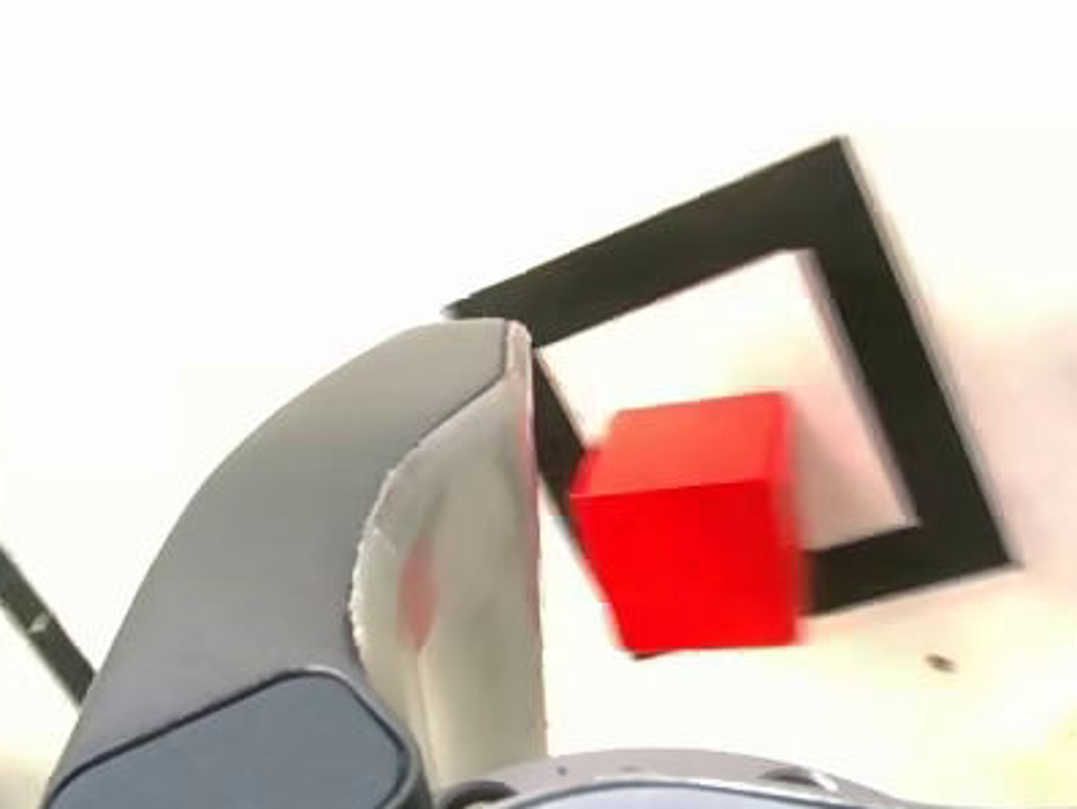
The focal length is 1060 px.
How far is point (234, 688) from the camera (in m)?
0.072
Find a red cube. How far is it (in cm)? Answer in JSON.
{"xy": [684, 495], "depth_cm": 20.6}
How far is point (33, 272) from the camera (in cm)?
27.4
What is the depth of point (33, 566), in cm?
32.5
